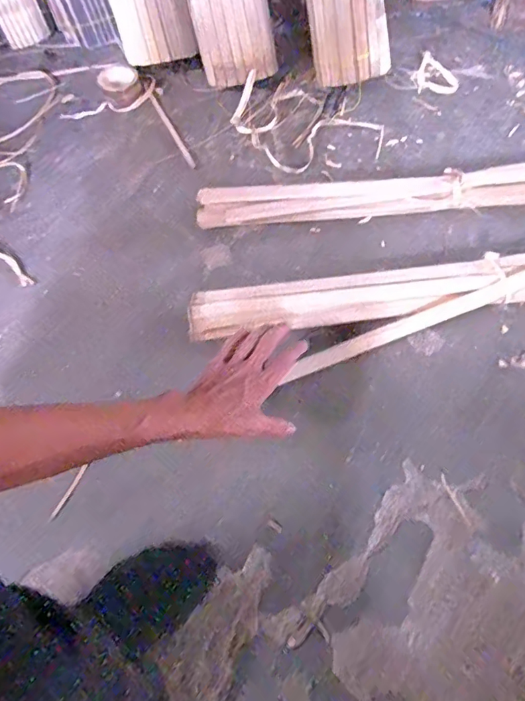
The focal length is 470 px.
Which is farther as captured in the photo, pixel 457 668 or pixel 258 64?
pixel 258 64

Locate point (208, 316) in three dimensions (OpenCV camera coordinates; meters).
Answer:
(-0.071, -0.047, 0.637)

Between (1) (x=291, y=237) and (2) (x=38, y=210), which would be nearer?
(1) (x=291, y=237)

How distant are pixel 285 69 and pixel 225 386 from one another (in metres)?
0.627

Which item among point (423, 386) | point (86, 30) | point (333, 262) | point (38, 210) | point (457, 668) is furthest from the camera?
point (86, 30)

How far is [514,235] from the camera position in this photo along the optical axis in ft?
2.220

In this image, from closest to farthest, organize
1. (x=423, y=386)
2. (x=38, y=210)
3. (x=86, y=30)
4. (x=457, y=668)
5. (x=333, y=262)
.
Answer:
(x=457, y=668)
(x=423, y=386)
(x=333, y=262)
(x=38, y=210)
(x=86, y=30)

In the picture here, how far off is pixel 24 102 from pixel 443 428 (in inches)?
38.27

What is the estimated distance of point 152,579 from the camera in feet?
1.819

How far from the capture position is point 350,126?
2.587 feet

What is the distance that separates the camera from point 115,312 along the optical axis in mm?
712

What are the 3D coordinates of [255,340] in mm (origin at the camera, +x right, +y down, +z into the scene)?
(-7, -13, 550)

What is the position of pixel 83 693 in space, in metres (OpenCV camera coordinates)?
(-0.173, 0.332, 0.504)

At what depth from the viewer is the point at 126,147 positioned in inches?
32.57

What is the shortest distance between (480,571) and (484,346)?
268 millimetres

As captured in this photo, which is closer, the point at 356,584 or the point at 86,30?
the point at 356,584

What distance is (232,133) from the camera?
0.808 meters

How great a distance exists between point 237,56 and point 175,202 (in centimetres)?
29.4

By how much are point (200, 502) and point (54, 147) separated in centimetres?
67.4

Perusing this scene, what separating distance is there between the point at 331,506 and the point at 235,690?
0.200 m

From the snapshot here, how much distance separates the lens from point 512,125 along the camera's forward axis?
2.485ft

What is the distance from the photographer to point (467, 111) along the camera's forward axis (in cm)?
77.7

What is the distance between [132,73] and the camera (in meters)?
0.855
